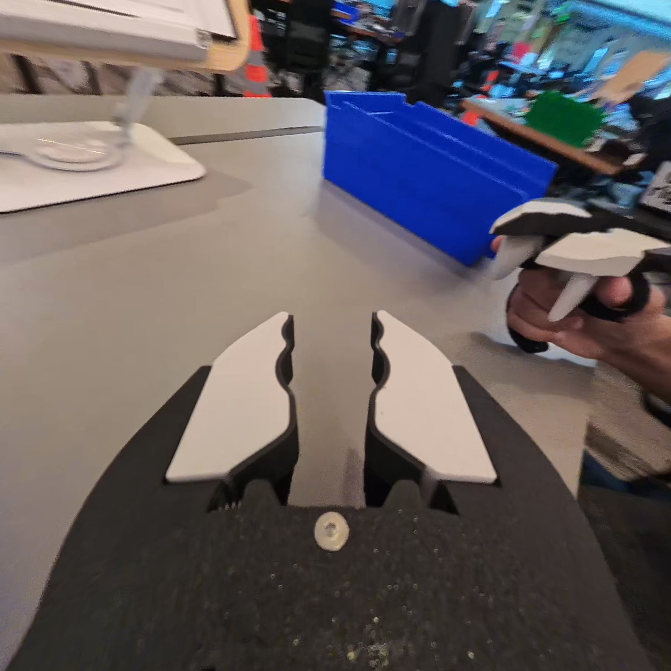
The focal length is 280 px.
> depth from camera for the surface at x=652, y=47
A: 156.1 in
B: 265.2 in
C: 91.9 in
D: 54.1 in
A
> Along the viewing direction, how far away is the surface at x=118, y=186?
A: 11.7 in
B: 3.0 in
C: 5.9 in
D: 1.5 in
A
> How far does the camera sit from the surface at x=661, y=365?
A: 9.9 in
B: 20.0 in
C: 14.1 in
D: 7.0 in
A
